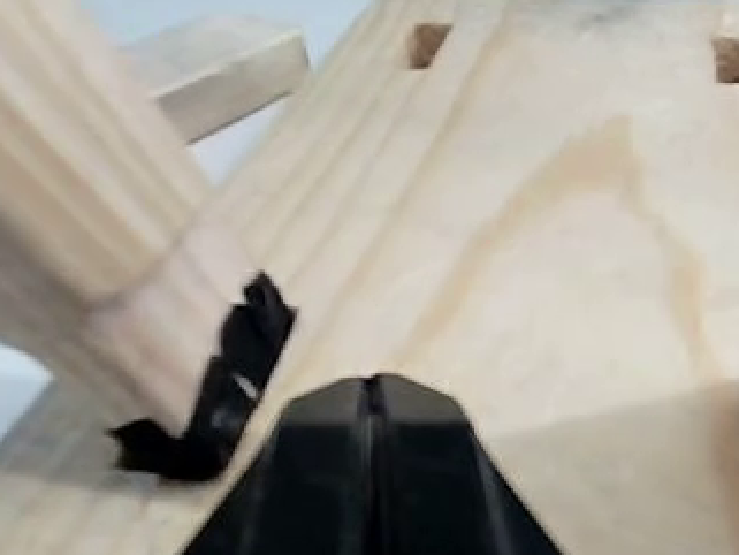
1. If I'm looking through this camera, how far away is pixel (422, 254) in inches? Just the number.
5.3
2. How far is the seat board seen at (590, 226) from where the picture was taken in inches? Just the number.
5.5
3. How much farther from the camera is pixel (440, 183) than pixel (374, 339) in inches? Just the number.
1.4
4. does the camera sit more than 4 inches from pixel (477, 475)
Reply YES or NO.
NO
